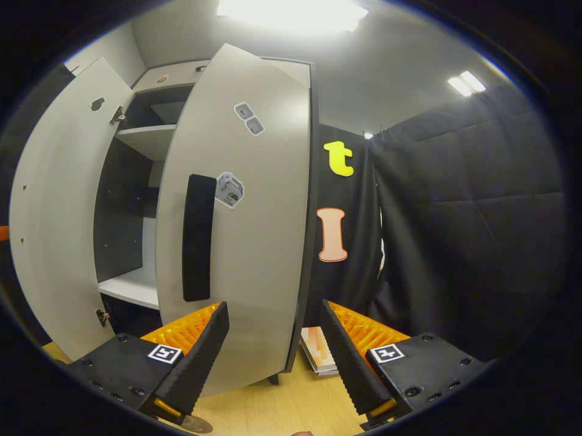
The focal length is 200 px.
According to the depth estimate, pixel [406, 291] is 75.4cm from the camera.
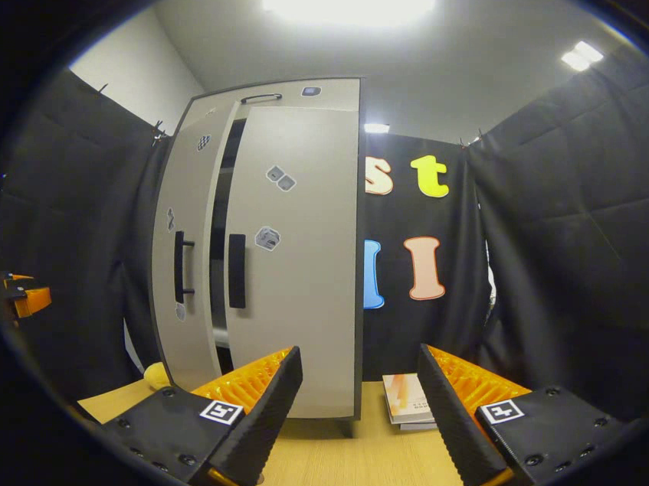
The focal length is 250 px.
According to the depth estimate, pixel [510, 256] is 76.4cm from the camera.
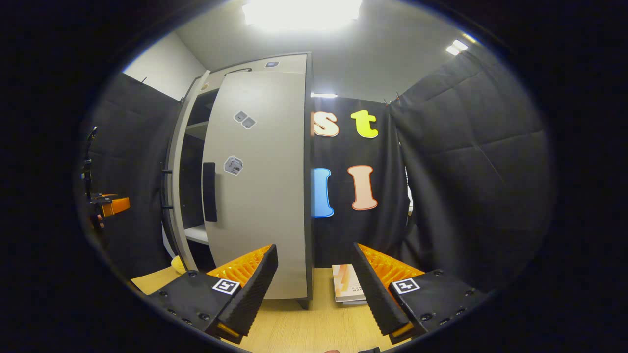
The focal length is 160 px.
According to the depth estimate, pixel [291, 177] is 35.2cm from the camera.
